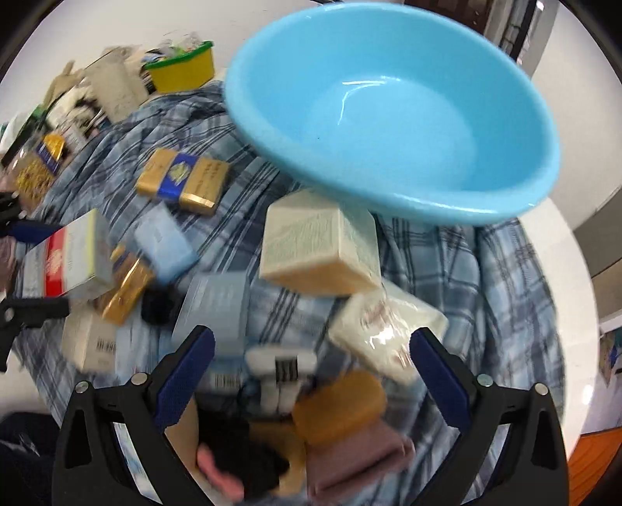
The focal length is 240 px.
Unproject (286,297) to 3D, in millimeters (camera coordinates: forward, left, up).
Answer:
(185, 15, -28)

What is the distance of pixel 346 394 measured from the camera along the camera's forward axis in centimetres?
13.1

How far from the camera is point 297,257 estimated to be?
0.131m

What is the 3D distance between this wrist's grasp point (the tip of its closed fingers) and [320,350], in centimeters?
4.9

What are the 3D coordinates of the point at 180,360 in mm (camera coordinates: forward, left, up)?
(75, 47, -37)

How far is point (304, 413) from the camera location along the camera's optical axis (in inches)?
5.10

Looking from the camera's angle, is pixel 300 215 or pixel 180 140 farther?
pixel 180 140

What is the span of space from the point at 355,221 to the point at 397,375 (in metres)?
0.109

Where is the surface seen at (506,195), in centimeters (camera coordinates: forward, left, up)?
(10.1, -11.9, 3.9)

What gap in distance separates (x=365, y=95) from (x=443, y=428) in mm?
355

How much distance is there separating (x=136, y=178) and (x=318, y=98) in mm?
244

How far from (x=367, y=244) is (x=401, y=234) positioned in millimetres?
67

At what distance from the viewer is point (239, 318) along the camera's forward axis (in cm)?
14.5

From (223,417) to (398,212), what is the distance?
16.9 cm

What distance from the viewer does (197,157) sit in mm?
202

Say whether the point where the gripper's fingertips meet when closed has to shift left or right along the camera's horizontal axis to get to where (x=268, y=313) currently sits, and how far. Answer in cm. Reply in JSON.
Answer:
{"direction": "left", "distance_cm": 3.0}

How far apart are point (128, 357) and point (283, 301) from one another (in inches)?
5.41

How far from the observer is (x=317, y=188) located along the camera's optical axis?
122 mm

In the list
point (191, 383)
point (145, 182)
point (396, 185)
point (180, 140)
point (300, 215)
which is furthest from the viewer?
point (180, 140)

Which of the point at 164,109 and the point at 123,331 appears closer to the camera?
the point at 123,331

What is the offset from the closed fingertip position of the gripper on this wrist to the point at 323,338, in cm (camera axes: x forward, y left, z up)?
(4.3, -1.2, -2.1)

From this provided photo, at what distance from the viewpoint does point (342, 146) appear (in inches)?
9.13

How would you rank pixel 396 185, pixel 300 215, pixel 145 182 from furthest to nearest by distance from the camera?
pixel 145 182, pixel 300 215, pixel 396 185

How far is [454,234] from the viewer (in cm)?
18.3

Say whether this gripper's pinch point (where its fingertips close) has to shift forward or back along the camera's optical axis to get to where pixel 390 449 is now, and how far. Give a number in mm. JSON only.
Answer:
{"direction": "back", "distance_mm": 37}

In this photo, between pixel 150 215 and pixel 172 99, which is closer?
pixel 150 215

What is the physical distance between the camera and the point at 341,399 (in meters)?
0.130
